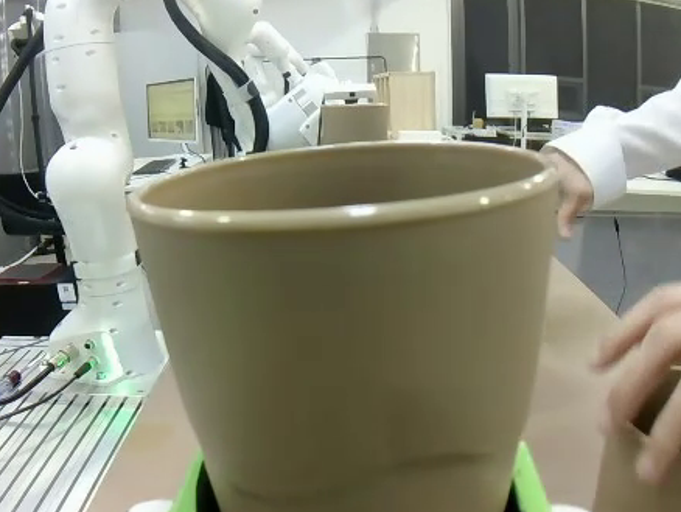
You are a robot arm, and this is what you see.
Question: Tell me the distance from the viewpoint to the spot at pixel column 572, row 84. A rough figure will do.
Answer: 592 centimeters

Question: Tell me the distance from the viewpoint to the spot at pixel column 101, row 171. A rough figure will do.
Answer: 75 centimeters

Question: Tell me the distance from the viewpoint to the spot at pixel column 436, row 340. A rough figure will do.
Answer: 7 centimeters

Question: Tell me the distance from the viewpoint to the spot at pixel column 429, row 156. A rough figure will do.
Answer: 12 centimeters

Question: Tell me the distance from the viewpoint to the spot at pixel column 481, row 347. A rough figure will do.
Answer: 7 centimeters

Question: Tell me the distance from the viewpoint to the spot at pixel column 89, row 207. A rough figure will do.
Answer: 75 centimeters

